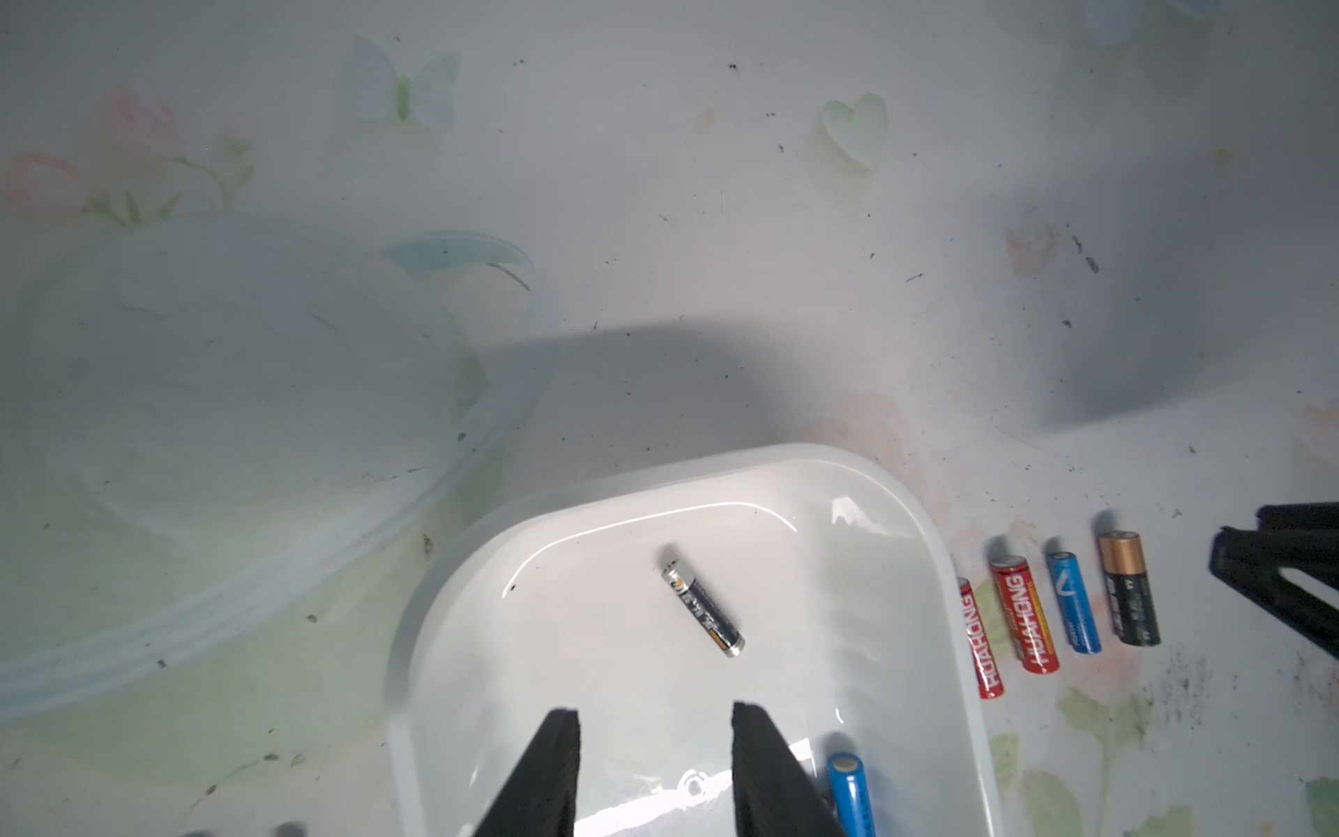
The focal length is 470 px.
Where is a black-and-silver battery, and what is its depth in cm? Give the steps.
Pixel: (685, 585)
Edge pixels: (668, 564), (739, 652)
Apparent size = sqrt((739 - 668)^2 + (652 - 564)^2) = 113 px
Physical size: about 4.5 cm
Distance from the camera = focal length * physical size / apparent size = 470 * 4.5 / 113 = 18.7 cm
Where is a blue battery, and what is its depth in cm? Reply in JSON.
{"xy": [1076, 612], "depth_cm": 21.4}
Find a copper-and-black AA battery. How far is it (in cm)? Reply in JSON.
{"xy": [1118, 545], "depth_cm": 21.6}
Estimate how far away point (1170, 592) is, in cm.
23.0
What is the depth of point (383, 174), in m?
0.182
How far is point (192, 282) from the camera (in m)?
0.171
